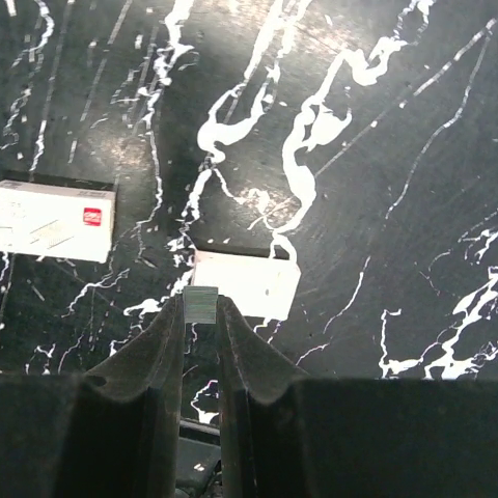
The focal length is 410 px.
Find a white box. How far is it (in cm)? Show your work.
Location: (39, 220)
Edge pixels: (47, 255), (54, 186)
Size in the image = √((54 − 47)² + (255 − 186)²) = 69 px
Actual size ≈ 3.2 cm
Distance from the camera = focal length × actual size / size in the image = 410 × 3.2 / 69 = 19.0 cm
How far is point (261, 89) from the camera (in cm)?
17.8
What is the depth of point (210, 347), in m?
0.24
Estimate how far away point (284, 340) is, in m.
0.24
